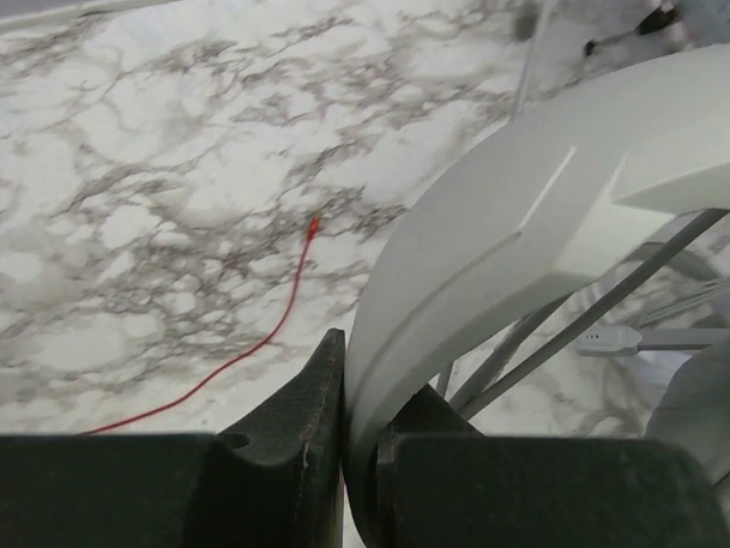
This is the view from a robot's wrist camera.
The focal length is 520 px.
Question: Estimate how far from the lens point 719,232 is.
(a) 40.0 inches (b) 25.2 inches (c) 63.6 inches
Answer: b

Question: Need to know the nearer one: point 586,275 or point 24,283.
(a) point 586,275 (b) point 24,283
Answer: a

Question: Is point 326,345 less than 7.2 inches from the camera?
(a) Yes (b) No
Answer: a

